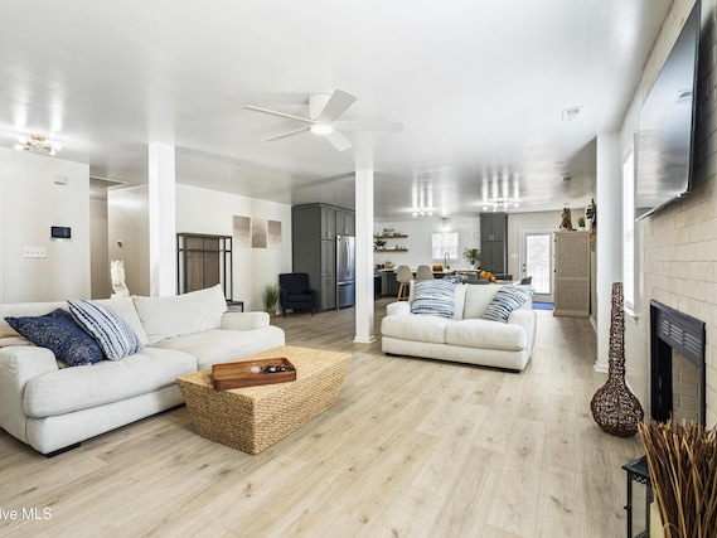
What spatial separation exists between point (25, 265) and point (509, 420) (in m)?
5.43

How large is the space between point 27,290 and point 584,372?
20.7ft

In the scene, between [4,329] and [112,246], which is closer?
[4,329]

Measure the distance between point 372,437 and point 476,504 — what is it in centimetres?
82

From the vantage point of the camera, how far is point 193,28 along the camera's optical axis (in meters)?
2.15

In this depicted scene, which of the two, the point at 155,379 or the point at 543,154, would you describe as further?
the point at 543,154

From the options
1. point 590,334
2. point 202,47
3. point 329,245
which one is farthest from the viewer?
point 329,245

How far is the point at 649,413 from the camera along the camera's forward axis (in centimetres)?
255

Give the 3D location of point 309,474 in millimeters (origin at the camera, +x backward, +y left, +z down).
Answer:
(-2086, 268, 1108)

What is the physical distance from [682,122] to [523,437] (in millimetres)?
1941

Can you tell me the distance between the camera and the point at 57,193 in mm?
4765

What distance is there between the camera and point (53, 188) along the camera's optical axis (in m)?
4.72

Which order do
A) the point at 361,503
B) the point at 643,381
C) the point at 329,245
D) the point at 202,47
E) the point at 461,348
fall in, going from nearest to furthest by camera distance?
the point at 361,503, the point at 202,47, the point at 643,381, the point at 461,348, the point at 329,245

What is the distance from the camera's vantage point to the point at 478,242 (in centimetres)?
1139

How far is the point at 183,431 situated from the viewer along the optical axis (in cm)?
260

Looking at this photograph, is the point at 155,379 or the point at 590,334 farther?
the point at 590,334

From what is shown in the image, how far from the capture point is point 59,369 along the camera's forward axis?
2402 millimetres

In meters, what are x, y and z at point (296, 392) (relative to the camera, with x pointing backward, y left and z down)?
(-2.51, 0.41, 0.80)

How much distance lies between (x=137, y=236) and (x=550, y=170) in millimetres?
6530

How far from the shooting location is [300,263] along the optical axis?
8.67 m

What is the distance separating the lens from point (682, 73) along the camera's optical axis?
1672 millimetres

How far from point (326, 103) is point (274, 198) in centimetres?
542

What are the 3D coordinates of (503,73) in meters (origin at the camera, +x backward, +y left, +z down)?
(-2.78, -1.01, -1.37)
